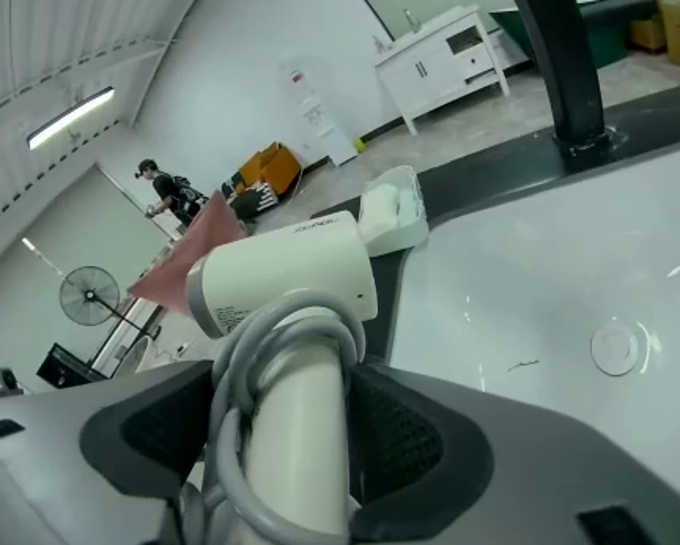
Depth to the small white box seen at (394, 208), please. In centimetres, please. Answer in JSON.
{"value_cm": 26.1}
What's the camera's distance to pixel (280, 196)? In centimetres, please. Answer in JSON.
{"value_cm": 306.8}
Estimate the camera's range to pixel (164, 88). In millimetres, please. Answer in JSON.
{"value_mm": 2278}
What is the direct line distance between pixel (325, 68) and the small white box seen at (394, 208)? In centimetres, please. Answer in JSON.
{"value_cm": 279.7}
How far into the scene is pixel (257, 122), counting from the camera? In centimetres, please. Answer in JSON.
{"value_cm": 267.8}
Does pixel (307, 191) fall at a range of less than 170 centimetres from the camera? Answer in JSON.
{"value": false}
